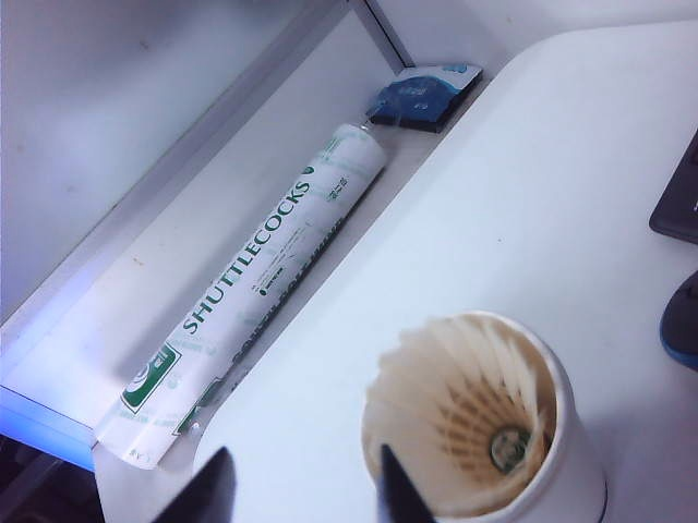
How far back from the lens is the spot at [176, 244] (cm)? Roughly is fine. 56 cm
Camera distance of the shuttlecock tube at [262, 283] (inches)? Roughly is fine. 20 in
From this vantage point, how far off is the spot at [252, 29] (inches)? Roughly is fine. 22 in
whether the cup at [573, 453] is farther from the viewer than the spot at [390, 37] Nope
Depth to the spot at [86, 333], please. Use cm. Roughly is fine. 54 cm
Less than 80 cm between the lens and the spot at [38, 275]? Yep
